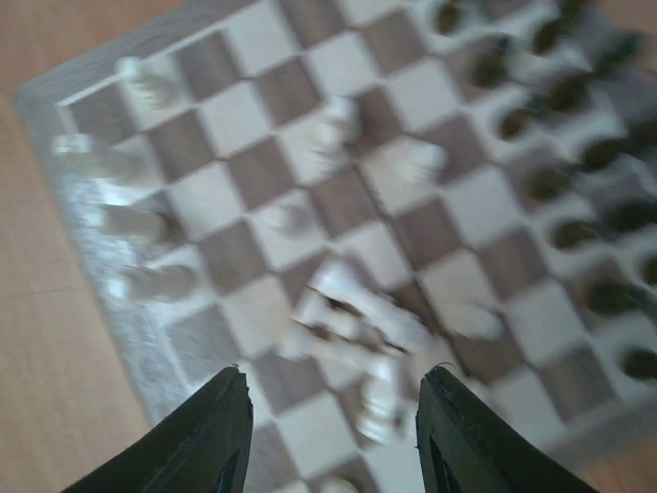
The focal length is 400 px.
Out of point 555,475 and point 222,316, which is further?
point 222,316

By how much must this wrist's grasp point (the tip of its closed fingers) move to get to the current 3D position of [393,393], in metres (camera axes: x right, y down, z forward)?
(0.027, 0.029, 0.075)

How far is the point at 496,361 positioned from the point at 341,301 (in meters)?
0.077

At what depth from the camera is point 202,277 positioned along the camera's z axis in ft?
0.631

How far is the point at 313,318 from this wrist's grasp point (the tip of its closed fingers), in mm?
81

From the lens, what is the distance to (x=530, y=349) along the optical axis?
0.185 metres

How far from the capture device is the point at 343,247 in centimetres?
19.1

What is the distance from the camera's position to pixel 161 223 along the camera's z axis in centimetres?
19.2

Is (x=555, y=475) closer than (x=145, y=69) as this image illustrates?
Yes

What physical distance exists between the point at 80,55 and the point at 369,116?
150 mm

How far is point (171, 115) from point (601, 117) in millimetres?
210

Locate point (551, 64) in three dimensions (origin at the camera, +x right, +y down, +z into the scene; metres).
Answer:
(0.110, -0.089, 0.196)

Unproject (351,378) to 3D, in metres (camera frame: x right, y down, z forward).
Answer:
(0.011, 0.061, 0.186)

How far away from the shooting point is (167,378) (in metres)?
0.190

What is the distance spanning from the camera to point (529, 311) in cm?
18.6

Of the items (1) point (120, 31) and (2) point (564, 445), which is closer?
(2) point (564, 445)

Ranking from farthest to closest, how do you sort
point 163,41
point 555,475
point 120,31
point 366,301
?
point 120,31 > point 163,41 > point 366,301 > point 555,475

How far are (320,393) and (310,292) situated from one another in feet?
0.161

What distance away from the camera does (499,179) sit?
19.1cm

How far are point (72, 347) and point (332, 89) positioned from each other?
0.194m

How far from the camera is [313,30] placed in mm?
199

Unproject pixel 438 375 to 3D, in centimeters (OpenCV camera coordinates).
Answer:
(2.2, 2.7, 8.2)

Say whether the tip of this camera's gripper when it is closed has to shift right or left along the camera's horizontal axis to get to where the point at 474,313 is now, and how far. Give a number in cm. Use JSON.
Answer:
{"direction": "right", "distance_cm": 6.0}

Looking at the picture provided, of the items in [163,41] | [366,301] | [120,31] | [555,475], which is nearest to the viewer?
[555,475]

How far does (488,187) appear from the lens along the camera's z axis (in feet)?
0.627

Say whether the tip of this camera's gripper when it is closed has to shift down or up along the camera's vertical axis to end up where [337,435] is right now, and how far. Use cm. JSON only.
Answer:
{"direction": "down", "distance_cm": 5.4}

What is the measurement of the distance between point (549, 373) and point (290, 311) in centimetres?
12.3
